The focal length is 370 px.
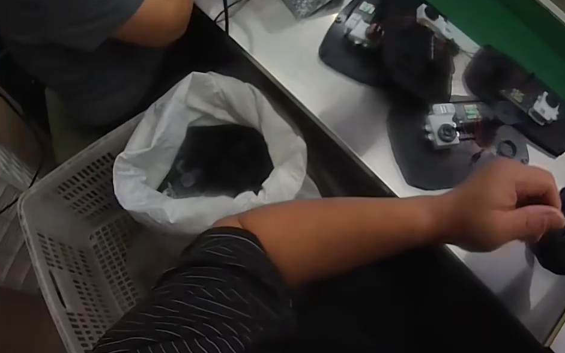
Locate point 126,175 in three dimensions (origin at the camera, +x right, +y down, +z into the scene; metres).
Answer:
(-0.249, 0.000, 0.550)

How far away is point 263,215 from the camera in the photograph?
36.2cm

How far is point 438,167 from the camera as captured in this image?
48.3 cm

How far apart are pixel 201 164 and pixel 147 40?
246mm

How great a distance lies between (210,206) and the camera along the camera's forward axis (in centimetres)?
52.7

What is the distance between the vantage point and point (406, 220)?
1.001 ft

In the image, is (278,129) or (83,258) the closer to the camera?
(278,129)

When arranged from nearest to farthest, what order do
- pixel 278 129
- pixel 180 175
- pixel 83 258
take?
pixel 278 129, pixel 180 175, pixel 83 258

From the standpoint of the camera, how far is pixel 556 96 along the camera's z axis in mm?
500

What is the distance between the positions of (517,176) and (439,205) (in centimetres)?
7.1

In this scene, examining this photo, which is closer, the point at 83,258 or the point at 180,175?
the point at 180,175

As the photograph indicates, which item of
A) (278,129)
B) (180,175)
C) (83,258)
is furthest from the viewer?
(83,258)

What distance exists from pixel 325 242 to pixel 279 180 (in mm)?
230

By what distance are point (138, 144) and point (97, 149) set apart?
0.152m

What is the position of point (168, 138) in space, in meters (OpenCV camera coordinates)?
(-0.191, -0.062, 0.593)

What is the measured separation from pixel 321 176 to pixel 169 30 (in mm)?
374

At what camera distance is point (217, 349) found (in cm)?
19.6

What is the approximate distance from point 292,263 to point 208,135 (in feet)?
1.310

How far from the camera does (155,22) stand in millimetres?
558

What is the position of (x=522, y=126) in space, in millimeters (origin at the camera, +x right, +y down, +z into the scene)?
(379, -78, 495)

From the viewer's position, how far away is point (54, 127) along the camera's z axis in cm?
80.2

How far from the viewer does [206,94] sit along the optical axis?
0.630 meters
